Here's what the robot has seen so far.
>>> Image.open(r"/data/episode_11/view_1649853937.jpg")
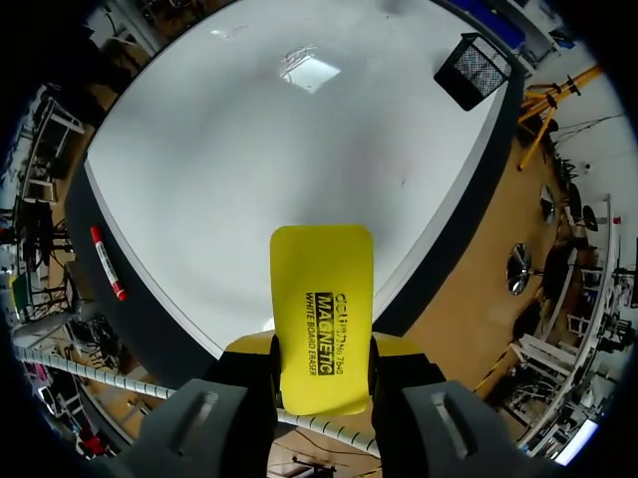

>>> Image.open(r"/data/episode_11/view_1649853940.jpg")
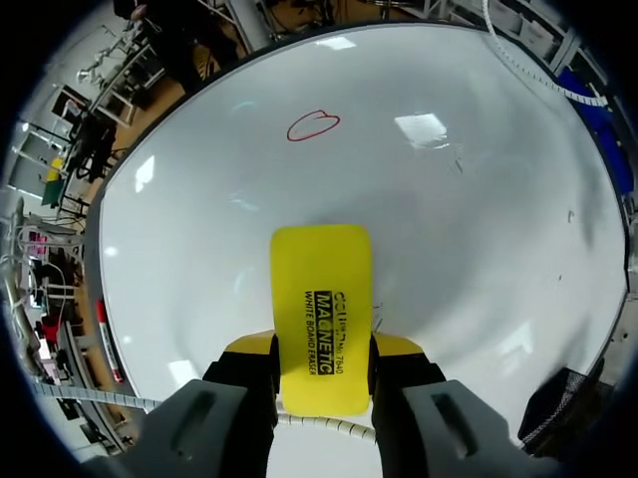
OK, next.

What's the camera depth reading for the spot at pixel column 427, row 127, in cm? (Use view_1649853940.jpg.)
13.1 cm

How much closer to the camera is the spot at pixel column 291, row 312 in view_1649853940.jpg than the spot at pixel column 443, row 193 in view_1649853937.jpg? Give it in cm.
11.4 cm

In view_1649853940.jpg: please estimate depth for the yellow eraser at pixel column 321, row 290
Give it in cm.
9.0 cm

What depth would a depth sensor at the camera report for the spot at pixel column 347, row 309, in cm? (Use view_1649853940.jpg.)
9.0 cm

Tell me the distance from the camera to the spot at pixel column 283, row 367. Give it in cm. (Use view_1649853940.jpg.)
8.7 cm

